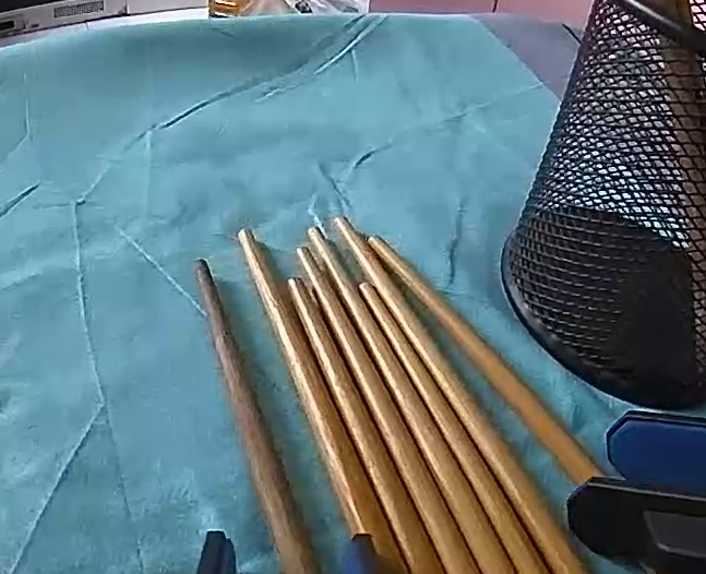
camera to point (637, 67) distance pls
Answer in millimeters. No need to be exact. 131 millimeters
Pick the farther one: point (335, 262) or point (315, 563). point (335, 262)
What depth does the camera see point (188, 391) at in millimeters? No need to be exact. 148 millimeters
